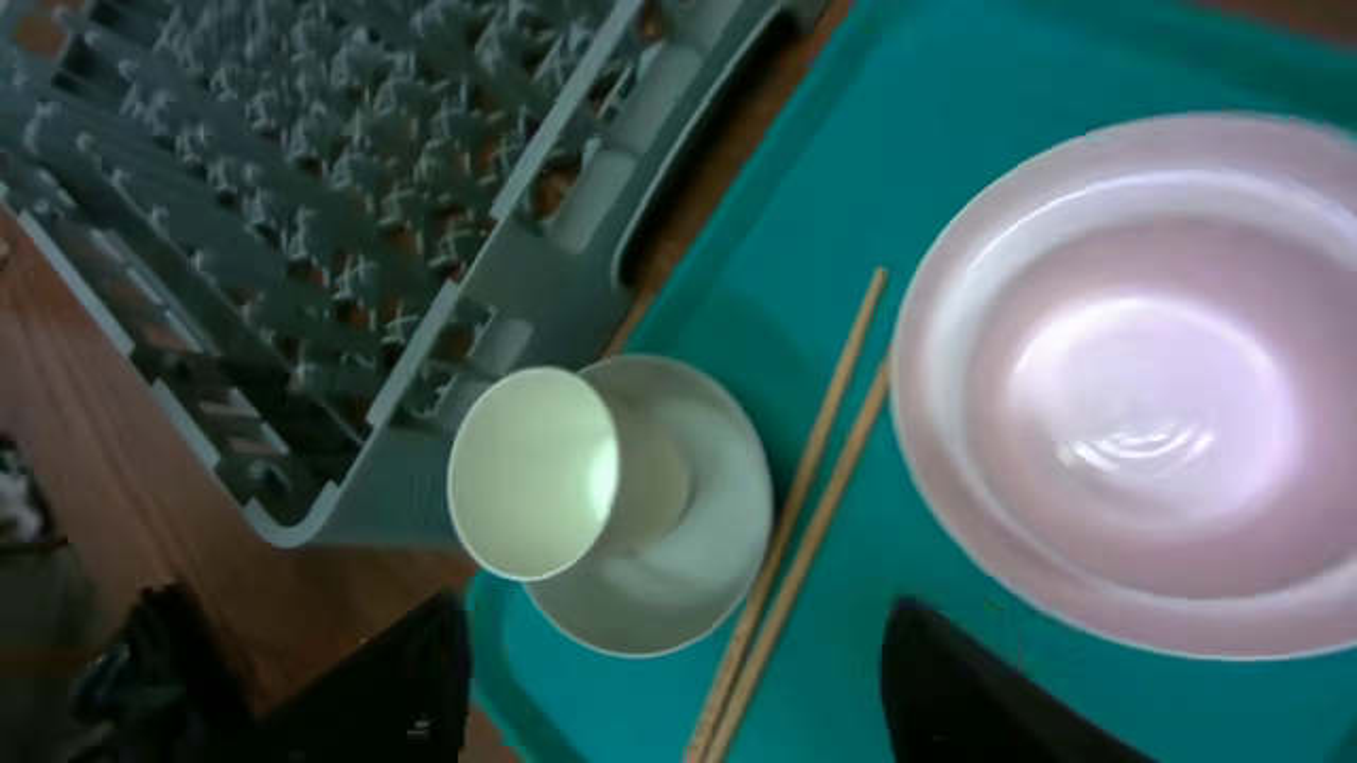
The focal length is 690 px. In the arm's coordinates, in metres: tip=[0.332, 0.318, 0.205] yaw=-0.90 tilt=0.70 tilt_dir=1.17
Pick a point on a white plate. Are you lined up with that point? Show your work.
White plate: at (944, 520)
Spot straight below the gripper: (860, 547)
Offset right in the image ≈ 0.034 m
Offset up in the image ≈ 0.012 m
Image right, in the arm's axes = (cos(yaw), sin(yaw)) = (cos(-0.90), sin(-0.90)) = (0.622, -0.783)
Image up, in the arm's axes = (-sin(yaw), cos(yaw)) = (0.783, 0.622)
Move = offset right × image right + offset up × image up = 0.034 × (0.622, -0.783) + 0.012 × (0.783, 0.622) = (0.031, -0.019) m
New position = tip + move = (0.332, 0.318) + (0.031, -0.019) = (0.363, 0.299) m
Length of the move = √(0.031² + (-0.019)²) = 0.036 m
Lined up (within 0.02 m)? 0.036 ≥ 0.02, so no
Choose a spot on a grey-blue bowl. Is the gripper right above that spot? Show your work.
Grey-blue bowl: at (700, 562)
Spot straight below the gripper: (860, 547)
Offset right in the image ≈ -0.069 m
Offset up in the image ≈ -0.008 m
Image right, in the arm's axes = (cos(yaw), sin(yaw)) = (cos(-0.90), sin(-0.90)) = (0.622, -0.783)
Image up, in the arm's axes = (-sin(yaw), cos(yaw)) = (0.783, 0.622)
Move = offset right × image right + offset up × image up = -0.069 × (0.622, -0.783) + (-0.008) × (0.783, 0.622) = (-0.049, 0.049) m
New position = tip + move = (0.332, 0.318) + (-0.049, 0.049) = (0.283, 0.367) m
Length of the move = √((-0.049)² + 0.049²) = 0.069 m
Lined up (within 0.02 m)? 0.069 ≥ 0.02, so no
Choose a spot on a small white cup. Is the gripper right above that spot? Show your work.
Small white cup: at (535, 471)
Spot straight below the gripper: (860, 547)
Offset right in the image ≈ -0.105 m
Offset up in the image ≈ 0.028 m
Image right, in the arm's axes = (cos(yaw), sin(yaw)) = (cos(-0.90), sin(-0.90)) = (0.622, -0.783)
Image up, in the arm's axes = (-sin(yaw), cos(yaw)) = (0.783, 0.622)
Move = offset right × image right + offset up × image up = -0.105 × (0.622, -0.783) + 0.028 × (0.783, 0.622) = (-0.043, 0.100) m
New position = tip + move = (0.332, 0.318) + (-0.043, 0.100) = (0.289, 0.418) m
Length of the move = √((-0.043)² + 0.100²) = 0.109 m
Lined up (within 0.02 m)? 0.109 ≥ 0.02, so no
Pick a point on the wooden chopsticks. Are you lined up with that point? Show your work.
Wooden chopsticks: at (817, 509)
Spot straight below the gripper: (860, 547)
Offset right in the image ≈ -0.017 m
Offset up in the image ≈ 0.016 m
Image right, in the arm's axes = (cos(yaw), sin(yaw)) = (cos(-0.90), sin(-0.90)) = (0.622, -0.783)
Image up, in the arm's axes = (-sin(yaw), cos(yaw)) = (0.783, 0.622)
Move = offset right × image right + offset up × image up = -0.017 × (0.622, -0.783) + 0.016 × (0.783, 0.622) = (0.002, 0.023) m
New position = tip + move = (0.332, 0.318) + (0.002, 0.023) = (0.334, 0.341) m
Length of the move = √(0.002² + 0.023²) = 0.023 m
Lined up (within 0.02 m)? 0.023 ≥ 0.02, so no
